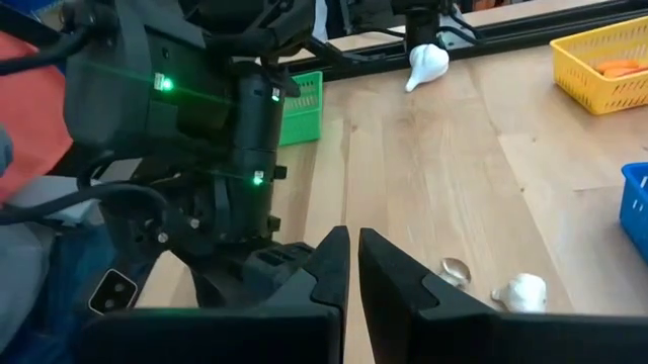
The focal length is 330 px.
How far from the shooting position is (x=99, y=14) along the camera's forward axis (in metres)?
0.155

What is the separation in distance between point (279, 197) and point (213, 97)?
0.805ft

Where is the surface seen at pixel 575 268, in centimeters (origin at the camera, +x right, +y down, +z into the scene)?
(21.3, 7.2, 27.7)

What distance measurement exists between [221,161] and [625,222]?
34.0 cm

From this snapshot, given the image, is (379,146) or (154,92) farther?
(379,146)

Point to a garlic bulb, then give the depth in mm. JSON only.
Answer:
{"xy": [518, 291], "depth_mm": 247}

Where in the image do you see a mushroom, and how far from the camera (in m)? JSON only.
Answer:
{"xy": [456, 270], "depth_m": 0.281}

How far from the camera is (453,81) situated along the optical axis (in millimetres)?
515

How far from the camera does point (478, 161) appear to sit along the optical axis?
0.386 metres

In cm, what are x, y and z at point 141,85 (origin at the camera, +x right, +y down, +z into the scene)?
(-8.8, -4.7, 15.5)

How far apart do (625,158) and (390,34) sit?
462mm

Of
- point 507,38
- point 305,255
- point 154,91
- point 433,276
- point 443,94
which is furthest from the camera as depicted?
point 507,38

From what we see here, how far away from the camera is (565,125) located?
15.48 inches

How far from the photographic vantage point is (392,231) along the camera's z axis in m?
0.347

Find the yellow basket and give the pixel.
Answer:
(597, 67)

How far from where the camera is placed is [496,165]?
1.229ft

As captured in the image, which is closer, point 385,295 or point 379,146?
point 385,295

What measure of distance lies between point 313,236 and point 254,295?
181 mm

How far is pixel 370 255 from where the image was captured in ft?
0.287

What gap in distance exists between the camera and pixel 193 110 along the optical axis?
179 millimetres
